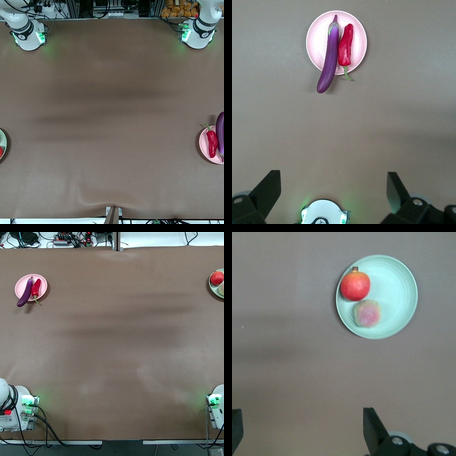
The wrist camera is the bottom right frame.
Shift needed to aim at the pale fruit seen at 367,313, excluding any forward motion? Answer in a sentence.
Move 150 millimetres right and 77 millimetres up to align with the pale fruit seen at 367,313.
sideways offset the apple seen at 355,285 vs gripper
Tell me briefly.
114 millimetres right.
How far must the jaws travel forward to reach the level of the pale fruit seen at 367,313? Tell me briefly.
387 millimetres along the approach axis.
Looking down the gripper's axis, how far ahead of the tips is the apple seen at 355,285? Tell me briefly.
Roughly 385 millimetres.
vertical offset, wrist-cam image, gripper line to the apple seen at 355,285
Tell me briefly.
Estimate: 149 millimetres up.
